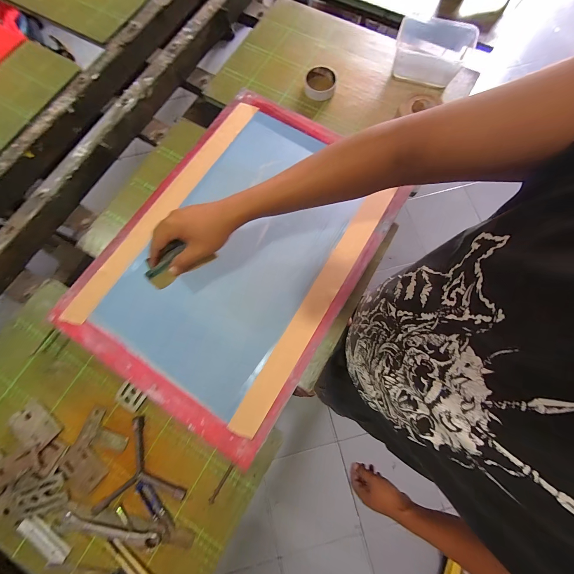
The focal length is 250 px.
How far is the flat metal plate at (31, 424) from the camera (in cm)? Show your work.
Edges: (18, 410), (48, 444)
Real size across the view ~ 8.3 cm
Apparent size = sqrt((48 - 18)**2 + (444 - 410)**2) = 45 px
Depth = focal length * real size / apparent size = 250 * 8.3 / 45 = 46.1 cm
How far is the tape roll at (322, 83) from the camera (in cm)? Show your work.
Edges: (320, 65), (320, 101)
Real size across the view ~ 9.0 cm
Apparent size = 101 - 65 = 36 px
Depth = focal length * real size / apparent size = 250 * 9.0 / 36 = 62.5 cm
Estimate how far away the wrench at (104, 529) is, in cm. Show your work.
Edges: (61, 519), (160, 541)
Real size across the view ~ 17.2 cm
Apparent size = sqrt((160 - 61)**2 + (541 - 519)**2) = 101 px
Depth = focal length * real size / apparent size = 250 * 17.2 / 101 = 42.6 cm
